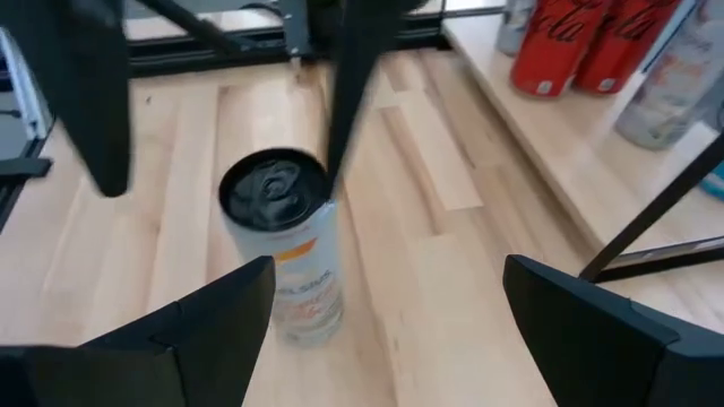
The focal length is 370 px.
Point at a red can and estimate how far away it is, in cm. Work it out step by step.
Pixel: (567, 20)
Edges: (530, 27), (583, 54)
Apparent size = √((583 - 530)² + (54 - 27)²) = 59 px
Actual size ≈ 5.8 cm
Distance = focal length · actual size / apparent size = 370 · 5.8 / 59 = 36.4 cm
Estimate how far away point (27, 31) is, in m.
0.090
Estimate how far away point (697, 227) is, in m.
0.302
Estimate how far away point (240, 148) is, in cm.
42.3
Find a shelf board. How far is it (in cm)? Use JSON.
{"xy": [606, 175], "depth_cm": 33.7}
